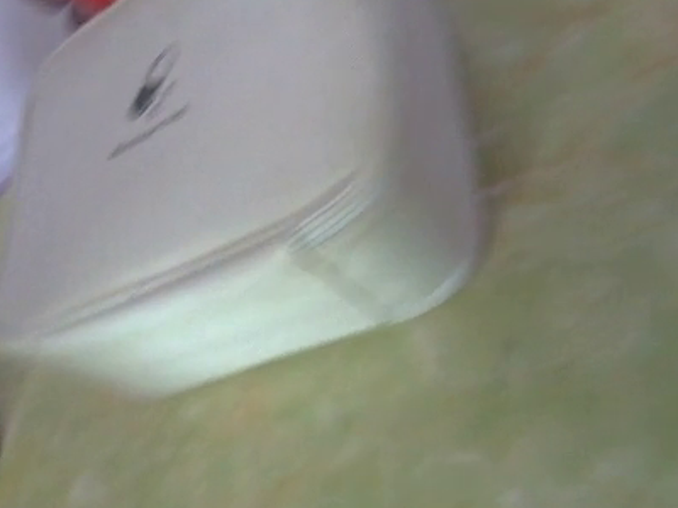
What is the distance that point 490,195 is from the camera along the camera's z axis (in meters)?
0.319

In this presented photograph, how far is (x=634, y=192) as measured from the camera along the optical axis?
0.283 metres

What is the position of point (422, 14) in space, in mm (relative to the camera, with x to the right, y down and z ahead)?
(39, -112, 324)

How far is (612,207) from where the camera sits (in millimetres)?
286

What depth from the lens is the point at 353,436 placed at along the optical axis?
0.300 metres

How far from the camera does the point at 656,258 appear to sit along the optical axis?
10.50 inches

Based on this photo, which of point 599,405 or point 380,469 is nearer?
point 599,405

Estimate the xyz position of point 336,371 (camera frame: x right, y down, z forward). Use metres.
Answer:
(-0.002, 0.058, 0.320)

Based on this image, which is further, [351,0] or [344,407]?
[344,407]

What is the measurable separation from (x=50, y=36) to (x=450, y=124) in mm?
356

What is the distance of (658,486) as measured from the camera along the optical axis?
0.231 m

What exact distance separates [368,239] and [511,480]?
0.108m

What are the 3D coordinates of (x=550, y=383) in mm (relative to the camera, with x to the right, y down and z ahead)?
(83, 52, 266)

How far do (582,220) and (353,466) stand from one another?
145 millimetres

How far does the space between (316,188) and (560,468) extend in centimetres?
13.9

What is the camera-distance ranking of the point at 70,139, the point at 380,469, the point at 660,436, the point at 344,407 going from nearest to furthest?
the point at 660,436, the point at 380,469, the point at 344,407, the point at 70,139

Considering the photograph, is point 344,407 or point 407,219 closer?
point 407,219

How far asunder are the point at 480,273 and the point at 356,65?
0.107 m

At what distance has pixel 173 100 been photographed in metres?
0.322

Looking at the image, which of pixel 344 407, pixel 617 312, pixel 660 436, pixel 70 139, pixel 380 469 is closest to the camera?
pixel 660 436

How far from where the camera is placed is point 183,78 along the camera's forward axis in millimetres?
325

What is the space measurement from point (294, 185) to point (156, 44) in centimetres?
15.2

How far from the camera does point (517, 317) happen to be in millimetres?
285
